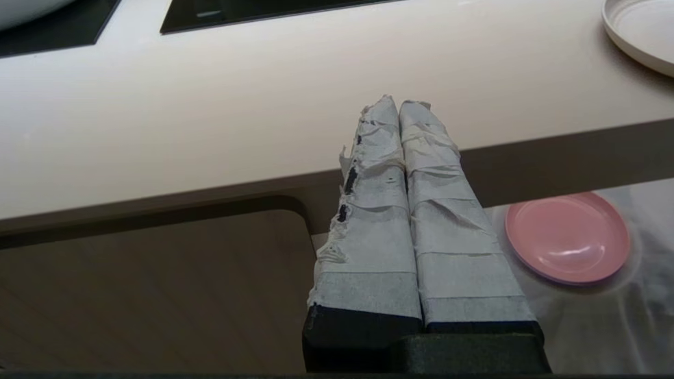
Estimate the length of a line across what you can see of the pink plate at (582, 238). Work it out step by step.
Real size ≈ 18.8 cm
Edges: (514, 249), (627, 231)
Size in the image = √((627 - 514)² + (249 - 231)²) = 114 px
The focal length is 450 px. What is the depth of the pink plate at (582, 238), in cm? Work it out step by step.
Distance from the camera = focal length × real size / size in the image = 450 × 18.8 / 114 = 74.2 cm
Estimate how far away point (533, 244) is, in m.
0.74
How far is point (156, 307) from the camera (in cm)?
46.2
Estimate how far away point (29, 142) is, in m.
0.42
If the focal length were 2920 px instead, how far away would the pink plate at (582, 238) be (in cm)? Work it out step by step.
Distance from the camera = focal length × real size / size in the image = 2920 × 18.8 / 114 = 481.5 cm
